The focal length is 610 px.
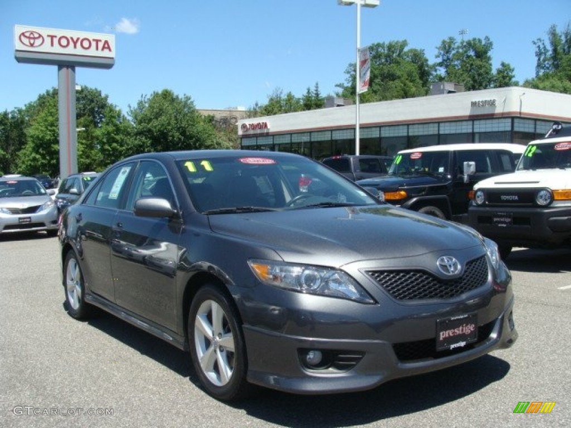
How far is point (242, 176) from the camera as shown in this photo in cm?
494

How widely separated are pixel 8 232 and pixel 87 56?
77.4ft

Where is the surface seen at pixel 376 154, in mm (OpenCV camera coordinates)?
(5147, -3405, 34594)

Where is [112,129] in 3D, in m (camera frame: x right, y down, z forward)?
(-15.35, -7.57, 54.19)

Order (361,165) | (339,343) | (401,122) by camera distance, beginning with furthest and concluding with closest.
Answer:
(401,122), (361,165), (339,343)

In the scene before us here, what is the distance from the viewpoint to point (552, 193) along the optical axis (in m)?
8.64

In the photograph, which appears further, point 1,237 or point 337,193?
point 1,237

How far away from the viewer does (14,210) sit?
14.9 metres

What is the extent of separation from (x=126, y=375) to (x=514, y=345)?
10.4 feet

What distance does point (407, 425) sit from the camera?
3.55 metres

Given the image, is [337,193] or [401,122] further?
[401,122]

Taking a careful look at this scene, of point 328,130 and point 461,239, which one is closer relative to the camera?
point 461,239

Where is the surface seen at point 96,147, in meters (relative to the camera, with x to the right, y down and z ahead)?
(-20.85, -7.28, 67.06)

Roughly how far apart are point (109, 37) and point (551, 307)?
1377 inches

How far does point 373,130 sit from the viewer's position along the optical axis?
34.8 m

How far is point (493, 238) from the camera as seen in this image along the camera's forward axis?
937 centimetres

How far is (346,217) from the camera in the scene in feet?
14.4

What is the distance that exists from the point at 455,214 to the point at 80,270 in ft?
25.3

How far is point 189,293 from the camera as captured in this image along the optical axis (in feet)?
14.0

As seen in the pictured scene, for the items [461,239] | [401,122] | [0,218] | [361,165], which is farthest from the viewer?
[401,122]

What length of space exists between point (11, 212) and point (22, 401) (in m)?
11.8

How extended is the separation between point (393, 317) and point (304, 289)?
1.72ft

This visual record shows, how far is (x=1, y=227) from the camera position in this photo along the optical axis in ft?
48.0
